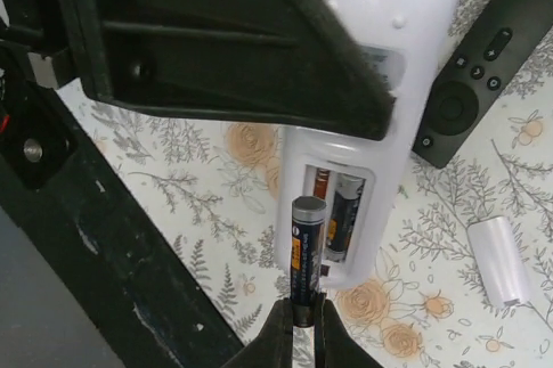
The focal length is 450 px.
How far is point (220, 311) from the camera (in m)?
0.377
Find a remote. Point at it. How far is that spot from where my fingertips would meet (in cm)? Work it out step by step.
Where the fingertips would meet: pixel (306, 308), depth ≈ 14.9 cm
Remote: pixel (529, 1), depth ≈ 25.3 cm
Ahead = object depth - fingertip depth = 25.3 - 14.9 = 10.4 cm
Right of the fingertips ≈ 12.6 cm
Down from the fingertips ≈ -16.2 cm
Total distance = √(ahead² + right² + down²) = √(10.4² + 12.6² + (-16.2)²) = 23.0 cm
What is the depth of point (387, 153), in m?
0.142
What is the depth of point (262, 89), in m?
0.128
